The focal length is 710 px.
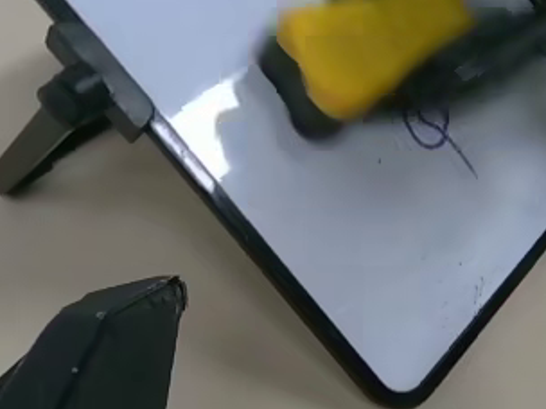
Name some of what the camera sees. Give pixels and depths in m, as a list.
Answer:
- drawings [435, 130]: 0.196 m

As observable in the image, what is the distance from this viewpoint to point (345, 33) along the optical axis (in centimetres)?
18.3

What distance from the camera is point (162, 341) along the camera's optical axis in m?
0.096

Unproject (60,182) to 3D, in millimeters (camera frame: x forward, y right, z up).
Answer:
(238, -67, 7)

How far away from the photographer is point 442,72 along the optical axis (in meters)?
0.187

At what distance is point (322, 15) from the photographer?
0.598 feet

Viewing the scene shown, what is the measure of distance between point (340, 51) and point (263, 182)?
4.0 centimetres

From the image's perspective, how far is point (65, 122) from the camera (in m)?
0.159

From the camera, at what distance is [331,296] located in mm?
170

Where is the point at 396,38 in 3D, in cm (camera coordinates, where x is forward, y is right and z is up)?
(18.7, 3.3, 4.4)

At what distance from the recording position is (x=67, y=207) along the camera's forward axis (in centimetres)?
23.0

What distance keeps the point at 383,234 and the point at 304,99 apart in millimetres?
40

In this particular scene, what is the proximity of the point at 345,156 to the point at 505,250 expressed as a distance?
0.053m

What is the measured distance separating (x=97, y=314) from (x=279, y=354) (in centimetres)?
12.0

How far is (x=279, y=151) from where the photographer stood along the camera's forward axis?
0.177 metres
